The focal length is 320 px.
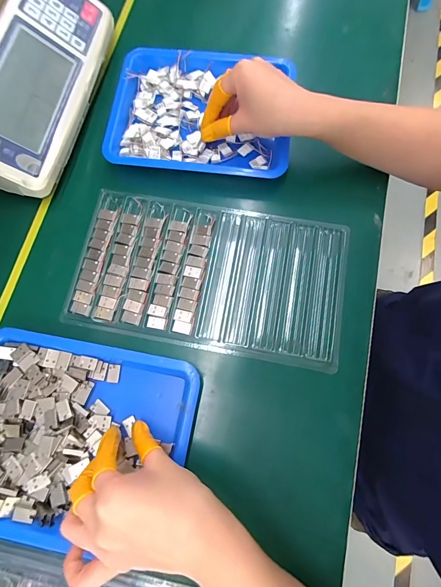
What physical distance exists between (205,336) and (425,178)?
0.982 ft

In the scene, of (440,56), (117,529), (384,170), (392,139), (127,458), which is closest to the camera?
(117,529)

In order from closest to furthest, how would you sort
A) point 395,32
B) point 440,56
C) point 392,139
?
point 392,139 → point 395,32 → point 440,56

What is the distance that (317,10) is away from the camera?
439mm

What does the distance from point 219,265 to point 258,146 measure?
0.160 metres

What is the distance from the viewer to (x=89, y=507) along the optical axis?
23.0 cm

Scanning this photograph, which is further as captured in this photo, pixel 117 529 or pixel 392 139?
pixel 392 139

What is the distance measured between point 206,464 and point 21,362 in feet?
0.684

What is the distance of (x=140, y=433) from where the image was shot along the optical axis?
0.282m

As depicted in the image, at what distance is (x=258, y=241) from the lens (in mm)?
361

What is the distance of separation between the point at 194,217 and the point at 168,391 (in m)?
0.195

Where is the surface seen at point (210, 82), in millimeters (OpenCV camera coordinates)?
(-13, -271, 407)

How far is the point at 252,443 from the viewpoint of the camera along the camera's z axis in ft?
1.064

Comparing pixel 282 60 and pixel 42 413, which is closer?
pixel 42 413

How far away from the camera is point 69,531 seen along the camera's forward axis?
235mm

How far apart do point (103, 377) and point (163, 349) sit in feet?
0.213

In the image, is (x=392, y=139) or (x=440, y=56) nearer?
(x=392, y=139)

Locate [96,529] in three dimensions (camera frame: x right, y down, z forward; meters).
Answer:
(-0.083, 0.159, 0.214)

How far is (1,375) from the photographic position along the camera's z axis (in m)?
0.311

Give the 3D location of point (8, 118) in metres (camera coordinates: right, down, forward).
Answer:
(-0.227, -0.188, 0.340)

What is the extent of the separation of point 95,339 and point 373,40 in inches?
21.72

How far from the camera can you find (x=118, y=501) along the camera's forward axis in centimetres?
21.5

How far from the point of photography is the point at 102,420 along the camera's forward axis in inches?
12.10
